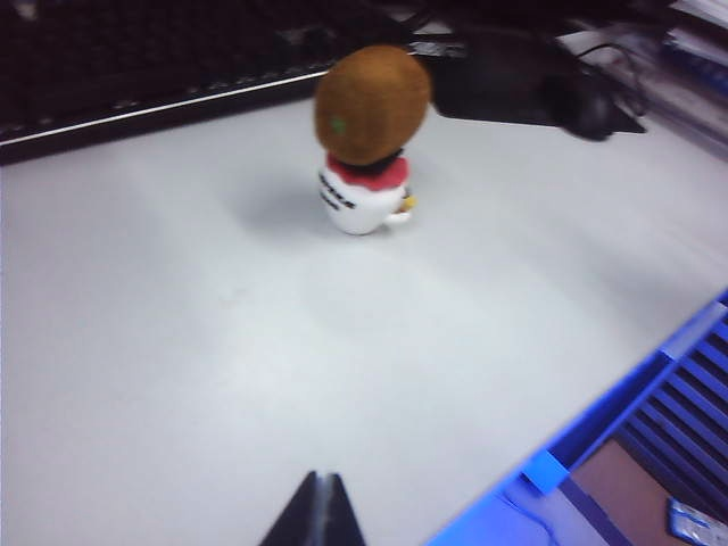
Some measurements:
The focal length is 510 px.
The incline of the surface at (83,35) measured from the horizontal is 6°.
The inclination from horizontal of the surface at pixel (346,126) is 86°.
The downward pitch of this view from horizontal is 41°.
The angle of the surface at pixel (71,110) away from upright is 45°.
